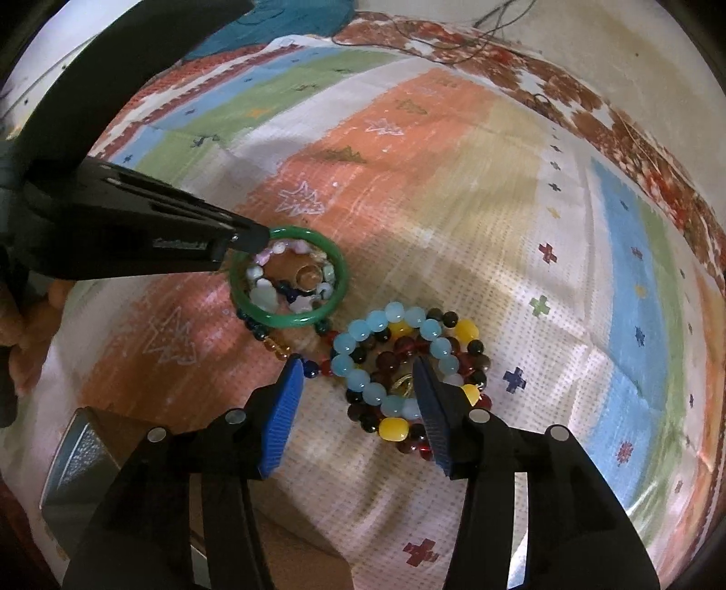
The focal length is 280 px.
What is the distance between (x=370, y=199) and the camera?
20.2 centimetres

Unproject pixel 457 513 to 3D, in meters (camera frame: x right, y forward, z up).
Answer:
(0.051, 0.111, -0.116)

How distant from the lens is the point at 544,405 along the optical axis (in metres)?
0.137

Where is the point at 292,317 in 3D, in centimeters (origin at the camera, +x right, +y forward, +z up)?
(-3.8, 14.8, -1.1)

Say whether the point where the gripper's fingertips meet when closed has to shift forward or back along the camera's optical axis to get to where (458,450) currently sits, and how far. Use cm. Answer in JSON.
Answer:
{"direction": "back", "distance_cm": 6.7}

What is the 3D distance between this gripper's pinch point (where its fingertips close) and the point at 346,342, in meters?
0.022

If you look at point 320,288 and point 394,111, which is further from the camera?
point 394,111

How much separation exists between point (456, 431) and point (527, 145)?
1.174 ft

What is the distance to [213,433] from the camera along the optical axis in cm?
6.5

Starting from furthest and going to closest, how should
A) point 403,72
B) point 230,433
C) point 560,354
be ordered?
point 403,72 > point 560,354 > point 230,433

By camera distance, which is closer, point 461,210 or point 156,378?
point 156,378

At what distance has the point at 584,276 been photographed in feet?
0.599

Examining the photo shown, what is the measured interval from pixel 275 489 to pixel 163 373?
9.4 centimetres

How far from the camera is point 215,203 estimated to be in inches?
7.62

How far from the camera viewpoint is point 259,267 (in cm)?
16.3

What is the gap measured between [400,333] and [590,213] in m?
0.271

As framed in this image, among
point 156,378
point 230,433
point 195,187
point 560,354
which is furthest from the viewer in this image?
point 195,187

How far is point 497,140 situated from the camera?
261 millimetres

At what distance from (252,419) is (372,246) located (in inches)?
5.34

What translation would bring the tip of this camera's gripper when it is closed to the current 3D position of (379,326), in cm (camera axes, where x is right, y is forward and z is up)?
(0.8, 1.9, 2.1)

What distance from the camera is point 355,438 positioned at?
0.432 ft

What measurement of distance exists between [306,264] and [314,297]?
2.8 centimetres

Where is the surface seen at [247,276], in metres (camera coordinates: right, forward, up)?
(-0.069, 0.157, 0.013)

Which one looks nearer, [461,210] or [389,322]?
[389,322]

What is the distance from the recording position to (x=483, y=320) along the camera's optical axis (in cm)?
16.2

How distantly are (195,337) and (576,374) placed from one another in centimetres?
24.9

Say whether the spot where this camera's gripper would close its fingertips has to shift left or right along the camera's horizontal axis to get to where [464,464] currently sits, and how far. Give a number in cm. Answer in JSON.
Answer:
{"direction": "right", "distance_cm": 2.5}
